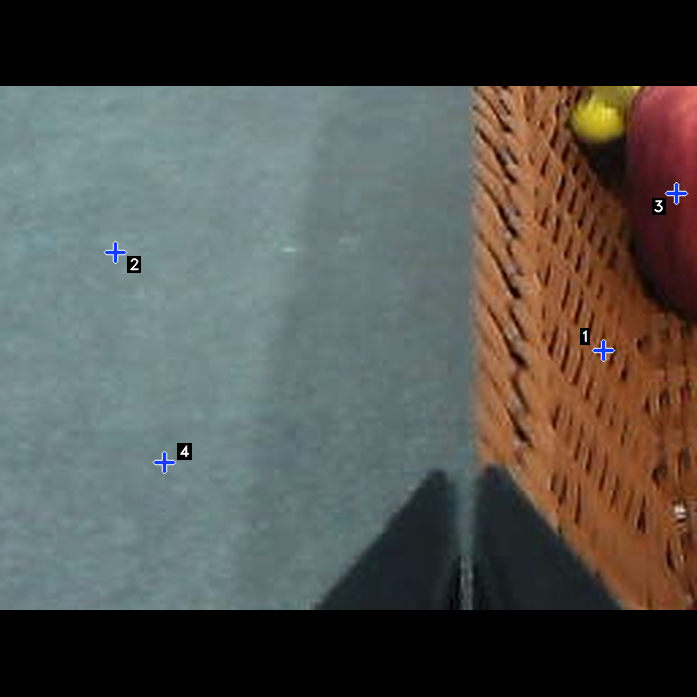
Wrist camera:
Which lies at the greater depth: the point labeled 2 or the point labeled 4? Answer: Between the point labeled 2 and the point labeled 4, the greater distance from the camera belongs to the point labeled 2.
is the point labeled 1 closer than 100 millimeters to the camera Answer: no
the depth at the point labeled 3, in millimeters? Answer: Judging by eye, the point labeled 3 is 270 millimeters from the camera.
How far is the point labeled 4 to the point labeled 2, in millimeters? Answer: The distance separating the point labeled 4 and the point labeled 2 is roughly 97 millimeters.
